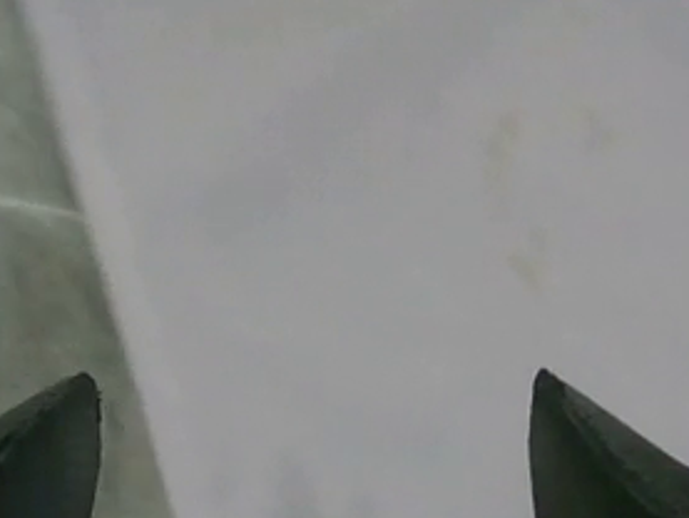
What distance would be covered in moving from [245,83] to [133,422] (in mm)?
94

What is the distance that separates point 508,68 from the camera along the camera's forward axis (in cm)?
27.2

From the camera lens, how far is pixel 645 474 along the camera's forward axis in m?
0.102

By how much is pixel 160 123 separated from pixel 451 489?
0.125 m

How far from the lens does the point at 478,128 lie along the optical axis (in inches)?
10.62

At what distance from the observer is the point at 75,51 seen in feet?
0.856

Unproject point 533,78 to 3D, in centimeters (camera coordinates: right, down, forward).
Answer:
(5.2, -5.0, 27.2)

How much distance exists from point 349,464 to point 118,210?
9.1 cm

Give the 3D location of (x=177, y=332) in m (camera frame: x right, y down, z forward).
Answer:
(-0.044, 0.019, 0.257)

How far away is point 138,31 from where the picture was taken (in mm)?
263

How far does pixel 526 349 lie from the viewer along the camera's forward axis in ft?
0.871

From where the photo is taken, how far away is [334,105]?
0.874 ft

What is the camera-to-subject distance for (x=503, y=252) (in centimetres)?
26.7

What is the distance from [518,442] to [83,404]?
153mm

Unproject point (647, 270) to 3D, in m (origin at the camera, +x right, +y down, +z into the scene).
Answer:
(0.084, 0.003, 0.271)

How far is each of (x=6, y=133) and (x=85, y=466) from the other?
143 mm

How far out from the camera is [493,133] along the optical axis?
270 mm

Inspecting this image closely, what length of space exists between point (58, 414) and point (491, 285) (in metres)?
0.159
